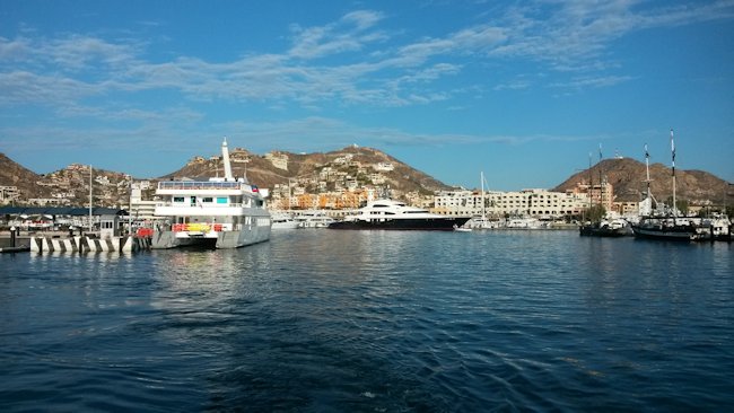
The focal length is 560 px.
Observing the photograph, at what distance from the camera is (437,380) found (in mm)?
12055

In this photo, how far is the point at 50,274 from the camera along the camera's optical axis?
3228cm

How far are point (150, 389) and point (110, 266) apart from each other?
29.3 metres

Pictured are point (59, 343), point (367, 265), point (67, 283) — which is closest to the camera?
point (59, 343)

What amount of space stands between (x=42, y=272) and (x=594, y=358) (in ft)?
105

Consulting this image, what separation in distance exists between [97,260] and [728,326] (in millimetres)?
40771

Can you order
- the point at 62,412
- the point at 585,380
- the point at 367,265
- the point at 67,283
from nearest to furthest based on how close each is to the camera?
the point at 62,412, the point at 585,380, the point at 67,283, the point at 367,265

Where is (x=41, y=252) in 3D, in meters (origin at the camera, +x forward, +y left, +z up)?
(50.62, 29.58, -4.15)

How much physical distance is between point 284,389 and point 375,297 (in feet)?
43.7

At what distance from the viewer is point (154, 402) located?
34.6 feet

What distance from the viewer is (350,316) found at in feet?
64.2

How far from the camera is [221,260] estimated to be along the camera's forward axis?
42.8 m

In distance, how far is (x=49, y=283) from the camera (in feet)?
92.1

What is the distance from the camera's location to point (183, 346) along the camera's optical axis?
14844 millimetres

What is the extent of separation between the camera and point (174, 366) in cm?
1292

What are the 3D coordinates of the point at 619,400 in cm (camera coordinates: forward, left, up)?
(1105, -500, -384)

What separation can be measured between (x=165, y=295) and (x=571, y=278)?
2270cm

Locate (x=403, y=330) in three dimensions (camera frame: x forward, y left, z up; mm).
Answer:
(17500, -1152, -3881)

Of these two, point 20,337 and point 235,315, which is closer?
point 20,337

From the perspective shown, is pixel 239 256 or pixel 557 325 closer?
pixel 557 325

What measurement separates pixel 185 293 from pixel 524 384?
679 inches

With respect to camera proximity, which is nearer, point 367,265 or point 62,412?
point 62,412

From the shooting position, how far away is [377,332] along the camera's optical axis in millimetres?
17016
